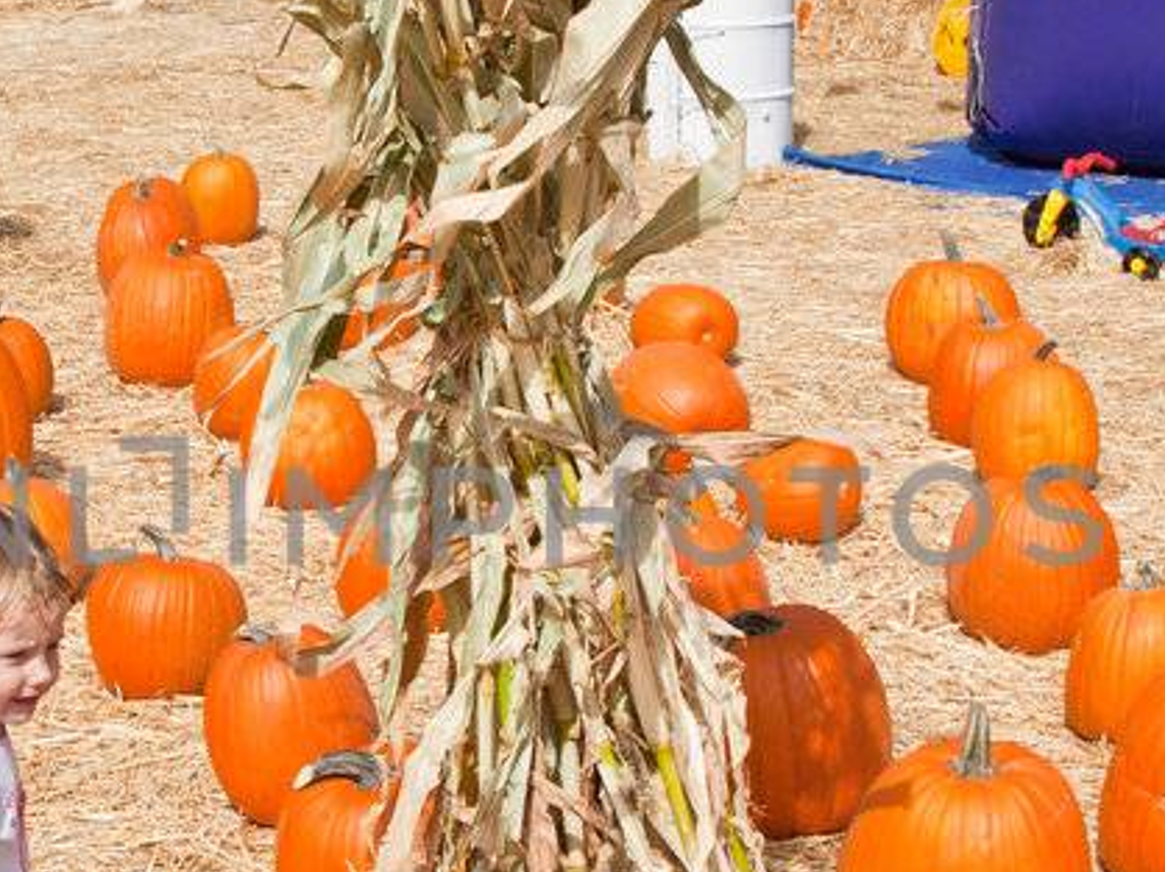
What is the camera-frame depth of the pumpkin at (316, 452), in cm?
696.9
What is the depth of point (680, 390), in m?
7.344
